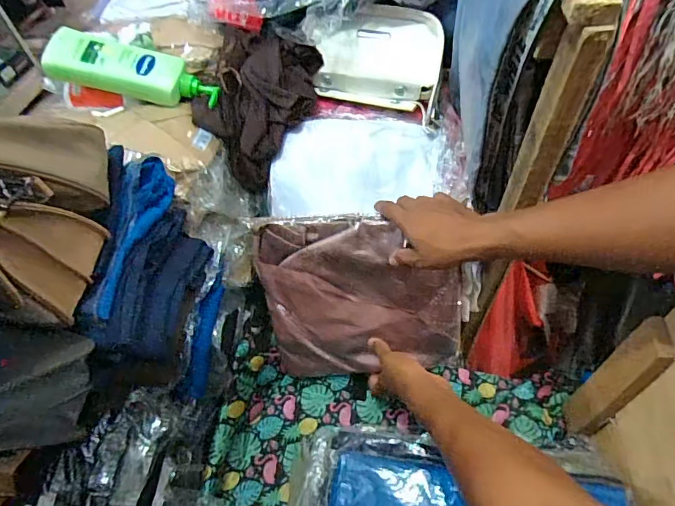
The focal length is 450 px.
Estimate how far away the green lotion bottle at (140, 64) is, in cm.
62.7
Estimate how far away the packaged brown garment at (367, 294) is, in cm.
63.6
